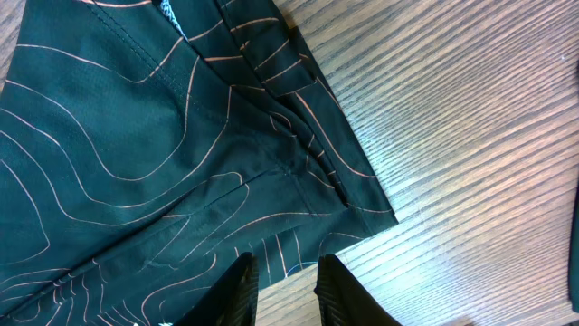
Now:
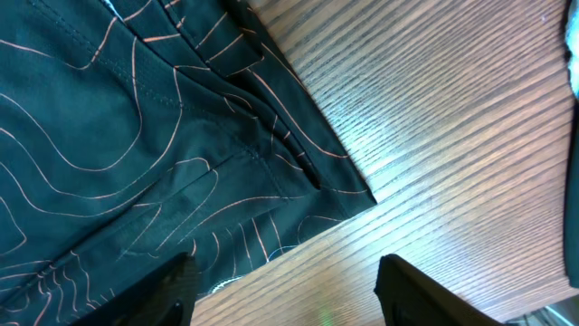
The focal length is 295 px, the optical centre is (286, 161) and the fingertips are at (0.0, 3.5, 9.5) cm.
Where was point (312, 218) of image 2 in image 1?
[335, 235]
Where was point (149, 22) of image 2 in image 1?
[214, 43]
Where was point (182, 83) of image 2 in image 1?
[233, 100]
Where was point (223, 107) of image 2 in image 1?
[267, 125]
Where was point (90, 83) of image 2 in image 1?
[143, 96]
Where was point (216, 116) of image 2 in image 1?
[256, 133]
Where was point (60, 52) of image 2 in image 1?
[119, 66]
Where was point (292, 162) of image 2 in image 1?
[324, 180]
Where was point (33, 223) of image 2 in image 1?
[60, 229]
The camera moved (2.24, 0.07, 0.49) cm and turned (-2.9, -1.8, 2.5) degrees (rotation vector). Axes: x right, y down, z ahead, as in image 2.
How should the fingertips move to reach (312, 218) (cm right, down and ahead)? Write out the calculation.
Match in image 1: (335, 235)
Lens distortion: small
Corrected for the turn = (335, 235) rotated by (2.9, 1.8, -2.5) degrees = (347, 217)
Disparity in x = 347 - 312 = 35 px
Pixels from centre = 347 - 286 = 61 px
Depth = (focal length * move right - pixels from centre * move ahead) / disparity = (295 * 2.24 - 61 * 0.49) / 35 = (660.8 - 29.89) / 35 = 630.91 / 35 = 18.0 cm
Right of the camera = (x - centre x) * depth / focal length = (312 - 286) * 18.0 / 295 = 1.6 cm
Down from the camera = (y - centre y) * depth / focal length = (218 - 161) * 18.0 / 295 = 3.5 cm
Offset = (right, down, depth) - fingertips = (1.6, 3.5, 18.0) - (0.0, 3.5, 9.5) = (1.6, 0.0, 8.5) cm
If I closed now, would that point be between the fingertips? no
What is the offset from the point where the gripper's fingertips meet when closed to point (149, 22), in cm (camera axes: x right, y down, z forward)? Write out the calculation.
Match in image 1: (214, 43)
Lens distortion: small
Corrected for the turn = (214, 43) rotated by (2.9, 1.8, -2.5) degrees = (217, 29)
Disparity in x = 217 - 149 = 68 px
Pixels from centre = 217 - 286 = -69 px
Depth = (focal length * move right - pixels from centre * move ahead) / disparity = (295 * 2.24 - (-69) * 0.49) / 68 = (660.8 - (-33.81)) / 68 = 694.61 / 68 = 10.2 cm
Right of the camera = (x - centre x) * depth / focal length = (149 - 286) * 10.2 / 295 = -4.7 cm
Down from the camera = (y - centre y) * depth / focal length = (22 - 161) * 10.2 / 295 = -4.8 cm
Offset = (right, down, depth) - fingertips = (-4.7, -4.8, 10.2) - (0.0, 3.5, 9.5) = (-4.7, -8.3, 0.7) cm
If I closed now, would that point be between the fingertips? no
